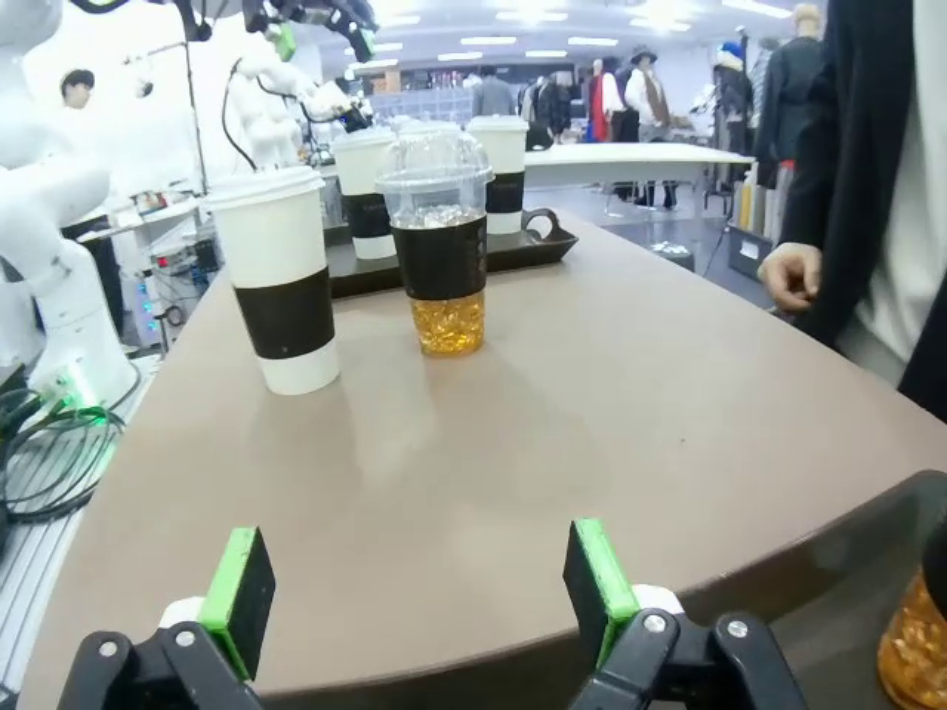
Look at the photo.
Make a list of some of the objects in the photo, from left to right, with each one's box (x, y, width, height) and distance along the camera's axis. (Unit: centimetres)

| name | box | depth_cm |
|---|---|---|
| white table | [77, 198, 123, 46] | 212.4 |
| white paper cup | [206, 167, 133, 228] | 33.2 |
| dark brown tray | [266, 472, 681, 238] | 18.8 |
| white table | [320, 143, 435, 45] | 184.2 |
| dark brown tray | [326, 209, 253, 90] | 73.8 |
| white paper cup | [331, 127, 66, 133] | 62.5 |
| clear plastic cup | [376, 126, 117, 230] | 36.1 |
| white paper cup | [468, 115, 60, 120] | 68.9 |
| clothed mannequin | [589, 59, 18, 83] | 539.7 |
| clothed mannequin | [602, 58, 24, 84] | 518.5 |
| clothed mannequin | [613, 62, 26, 139] | 484.7 |
| clothed mannequin | [624, 46, 52, 163] | 447.7 |
| clothed mannequin | [715, 41, 38, 113] | 342.9 |
| clothed mannequin | [755, 4, 68, 182] | 197.6 |

